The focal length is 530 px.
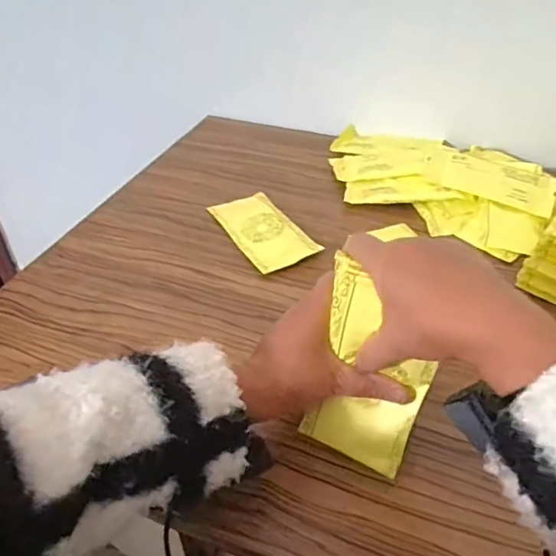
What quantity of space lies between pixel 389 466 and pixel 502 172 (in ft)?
1.609

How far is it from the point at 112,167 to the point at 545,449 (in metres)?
0.852

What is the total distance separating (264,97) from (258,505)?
923 millimetres

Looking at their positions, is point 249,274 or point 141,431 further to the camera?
point 249,274

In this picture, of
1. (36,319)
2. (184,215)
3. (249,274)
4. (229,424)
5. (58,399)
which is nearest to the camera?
(58,399)

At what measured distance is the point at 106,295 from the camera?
1.990 ft

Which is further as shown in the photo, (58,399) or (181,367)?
(181,367)

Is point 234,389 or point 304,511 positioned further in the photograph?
point 304,511

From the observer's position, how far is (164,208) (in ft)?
2.452

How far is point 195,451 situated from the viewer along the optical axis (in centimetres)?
33.4

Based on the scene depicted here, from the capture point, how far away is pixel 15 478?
0.925 ft

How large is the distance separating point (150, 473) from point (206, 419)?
0.046 m

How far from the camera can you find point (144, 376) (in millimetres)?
339

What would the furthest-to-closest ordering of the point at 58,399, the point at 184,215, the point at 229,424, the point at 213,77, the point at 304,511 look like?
the point at 213,77
the point at 184,215
the point at 304,511
the point at 229,424
the point at 58,399

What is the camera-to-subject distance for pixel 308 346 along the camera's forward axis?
0.403 metres

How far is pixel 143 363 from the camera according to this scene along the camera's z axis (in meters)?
0.350

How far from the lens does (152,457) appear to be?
319 mm

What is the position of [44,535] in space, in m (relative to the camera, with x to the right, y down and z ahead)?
(-0.128, 0.141, 0.289)

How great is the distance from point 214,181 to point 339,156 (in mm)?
208

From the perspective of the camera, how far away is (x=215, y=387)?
0.353m

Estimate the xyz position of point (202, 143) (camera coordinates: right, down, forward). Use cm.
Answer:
(-12.4, -22.1, 86.6)

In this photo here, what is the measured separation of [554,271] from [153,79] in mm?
745

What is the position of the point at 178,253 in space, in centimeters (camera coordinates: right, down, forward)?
(-12.6, -3.1, 67.0)
